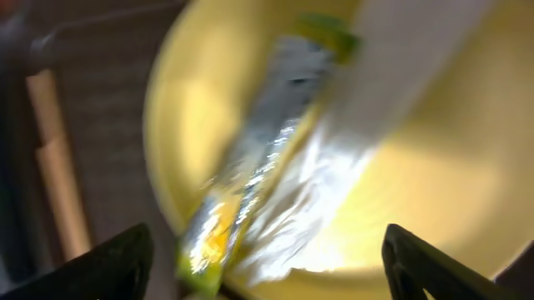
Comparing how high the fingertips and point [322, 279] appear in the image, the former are higher.
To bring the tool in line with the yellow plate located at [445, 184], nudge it right.
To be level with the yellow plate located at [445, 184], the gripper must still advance 42 mm.
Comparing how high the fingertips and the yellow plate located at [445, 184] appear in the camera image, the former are lower.
